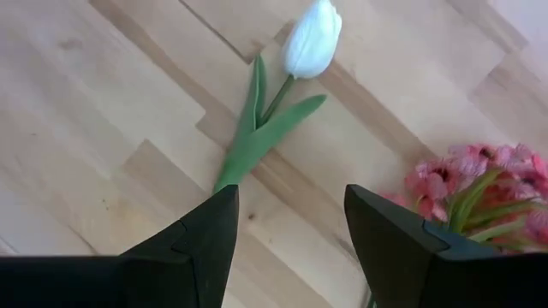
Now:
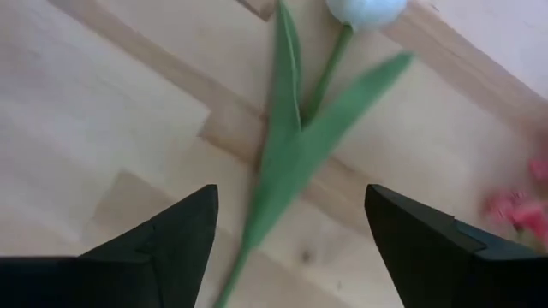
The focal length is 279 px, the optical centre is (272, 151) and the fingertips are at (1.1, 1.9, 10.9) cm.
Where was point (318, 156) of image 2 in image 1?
[264, 148]
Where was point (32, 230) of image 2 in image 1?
[83, 168]
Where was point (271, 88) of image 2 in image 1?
[245, 104]
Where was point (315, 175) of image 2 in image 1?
[262, 160]
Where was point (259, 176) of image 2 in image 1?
[228, 156]
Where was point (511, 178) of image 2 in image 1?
[393, 183]
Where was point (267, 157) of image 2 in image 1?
[234, 145]
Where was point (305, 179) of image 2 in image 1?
[254, 161]
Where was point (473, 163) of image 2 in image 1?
[367, 169]
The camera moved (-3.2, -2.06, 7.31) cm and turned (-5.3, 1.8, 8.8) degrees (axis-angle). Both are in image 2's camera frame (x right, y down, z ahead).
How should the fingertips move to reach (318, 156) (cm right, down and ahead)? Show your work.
Match in image 1: (264, 148)
Lens distortion: small
Without the rotation = (264, 148) rotated by (5.3, -1.8, -8.8) degrees = (253, 124)
Shift in x = 253 − 318 = -65 px
Pixels from centre = 253 − 272 = -19 px
Depth = (focal length × move right − pixels from centre × move ahead) ÷ shift = (279 × (-3.2) − (-19) × 7.31) ÷ (-65) = (-892.8 − (-138.89)) ÷ (-65) = -753.91 ÷ (-65) = 11.6 cm
Right of the camera = (x − centre x) × depth ÷ focal length = (318 − 272) × 11.6 ÷ 279 = 1.9 cm
Down from the camera = (y − centre y) × depth ÷ focal length = (156 − 151) × 11.6 ÷ 279 = 0.2 cm
From the fingertips = (right, down, depth) − fingertips = (1.9, 0.2, 11.6) − (1.1, 1.9, 10.9) = (0.8, -1.7, 0.7) cm
Between the fingers? maybe
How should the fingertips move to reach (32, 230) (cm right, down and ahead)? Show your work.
Match in image 1: (83, 168)
Lens distortion: small
Without the rotation = (83, 168) rotated by (5.3, -1.8, -8.8) degrees = (74, 172)
Shift in y = 172 − 230 = -58 px
Pixels from centre = 172 − 151 = 21 px
Depth = (focal length × move down − pixels from centre × move ahead) ÷ shift = (279 × (-2.06) − 21 × 7.31) ÷ (-58) = (-574.74 − 153.51) ÷ (-58) = -728.25 ÷ (-58) = 12.6 cm
Right of the camera ≈ -11.0 cm
Down from the camera ≈ 3.7 cm
From the fingertips = (right, down, depth) − fingertips = (-11.0, 3.7, 12.6) − (1.1, 1.9, 10.9) = (-12.1, 1.8, 1.7) cm
Between the fingers? no
